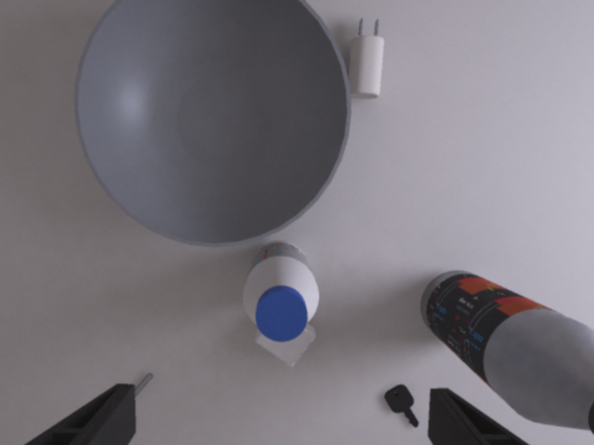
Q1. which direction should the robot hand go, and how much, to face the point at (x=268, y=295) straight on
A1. Roughly 0.3 inches to the left and 0.3 inches up.

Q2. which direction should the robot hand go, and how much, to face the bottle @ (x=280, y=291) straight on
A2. Roughly 0.1 inches to the left and 0.3 inches up.

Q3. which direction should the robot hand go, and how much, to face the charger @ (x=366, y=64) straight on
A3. Roughly 2.6 inches to the right and 6.4 inches up.

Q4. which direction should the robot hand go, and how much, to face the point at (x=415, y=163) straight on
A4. Roughly 4.5 inches to the right and 3.5 inches up.

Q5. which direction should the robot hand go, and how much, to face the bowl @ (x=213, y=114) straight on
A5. Roughly 2.3 inches to the left and 5.1 inches up.

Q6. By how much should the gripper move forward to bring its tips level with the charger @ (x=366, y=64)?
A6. 8.6 inches more.

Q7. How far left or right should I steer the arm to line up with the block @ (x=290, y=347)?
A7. Maybe 0.2 inches to the right.

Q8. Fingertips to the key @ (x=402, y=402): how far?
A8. I estimate 11.6 inches.

